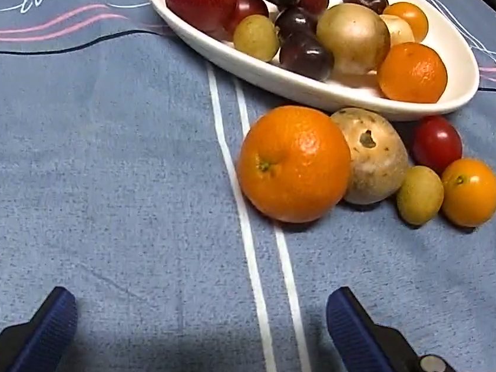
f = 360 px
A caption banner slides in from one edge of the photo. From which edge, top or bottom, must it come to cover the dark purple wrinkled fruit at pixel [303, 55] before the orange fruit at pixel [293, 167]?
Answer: top
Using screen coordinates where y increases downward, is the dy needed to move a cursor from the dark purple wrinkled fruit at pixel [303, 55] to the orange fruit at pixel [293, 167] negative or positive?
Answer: positive
